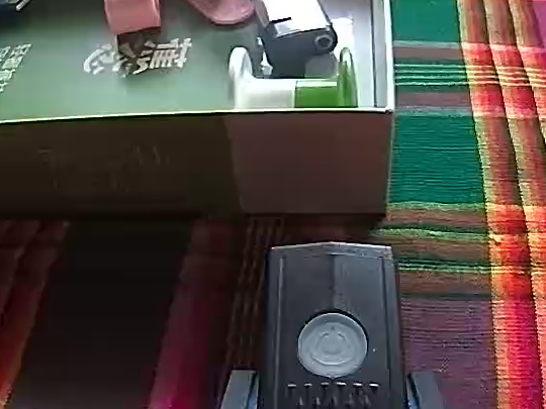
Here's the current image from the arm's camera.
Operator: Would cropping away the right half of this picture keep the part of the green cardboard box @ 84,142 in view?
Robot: yes
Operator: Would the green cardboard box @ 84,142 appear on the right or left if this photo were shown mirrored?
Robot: right
